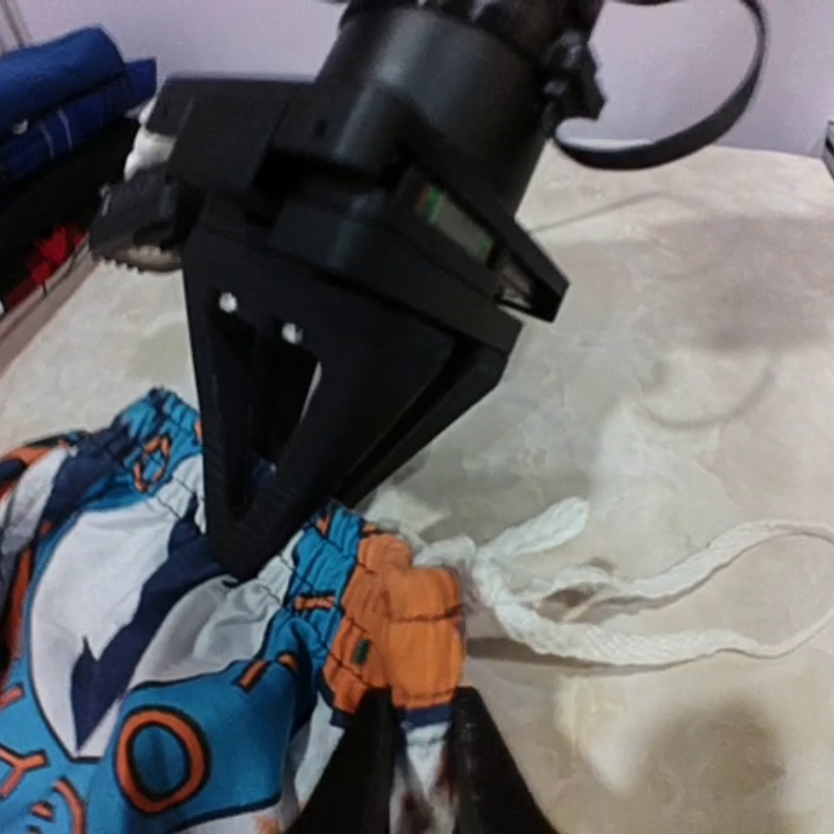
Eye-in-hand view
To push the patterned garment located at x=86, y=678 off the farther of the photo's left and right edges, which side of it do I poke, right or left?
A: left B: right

A

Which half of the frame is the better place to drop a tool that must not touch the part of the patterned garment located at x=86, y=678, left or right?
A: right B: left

A

